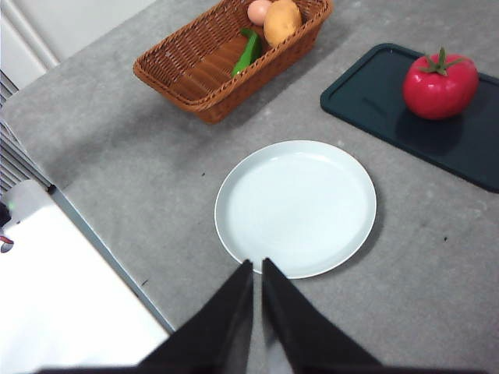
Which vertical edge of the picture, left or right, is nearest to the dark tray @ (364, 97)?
right
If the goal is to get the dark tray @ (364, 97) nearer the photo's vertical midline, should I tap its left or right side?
right
